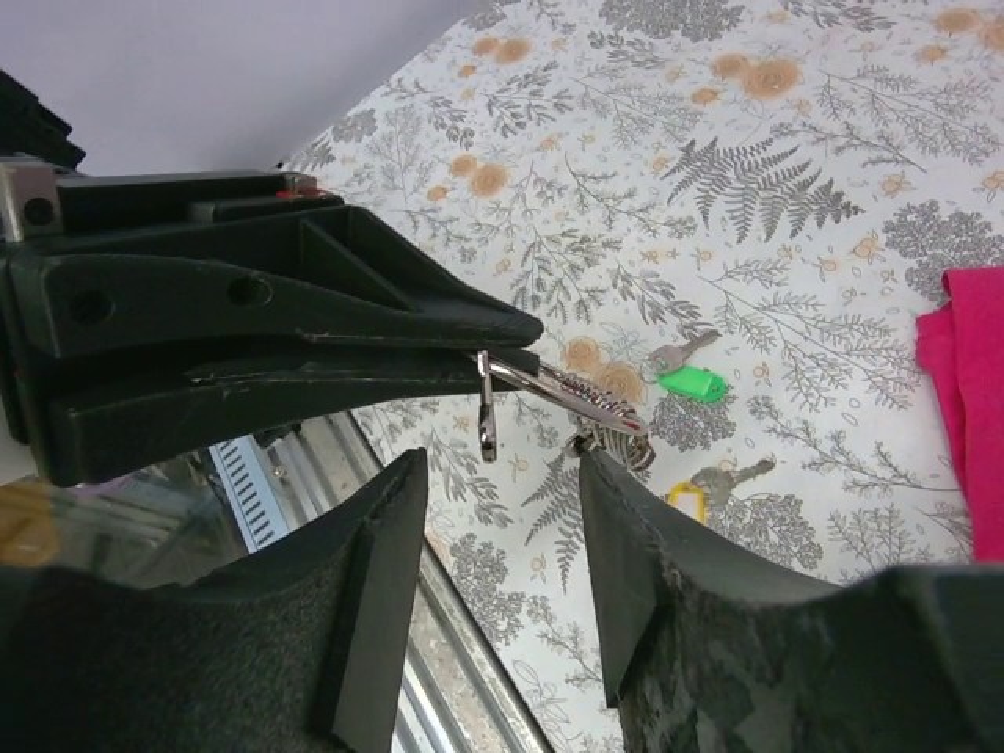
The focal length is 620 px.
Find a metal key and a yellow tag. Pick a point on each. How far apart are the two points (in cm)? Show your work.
Metal key: pixel (667, 360), depth ~ 44.8 cm
Yellow tag: pixel (684, 494), depth ~ 40.6 cm
Gap in the image plane ~ 9.1 cm
Depth gap = 44.8 - 40.6 = 4.2 cm
Distance = sqrt(gap in the image plane**2 + depth gap**2) = sqrt(9.1**2 + 4.2**2) = 10.0 cm
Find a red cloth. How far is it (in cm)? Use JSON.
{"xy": [960, 338], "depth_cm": 36.4}
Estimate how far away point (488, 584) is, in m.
0.428
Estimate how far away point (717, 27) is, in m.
0.574
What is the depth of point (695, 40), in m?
0.576
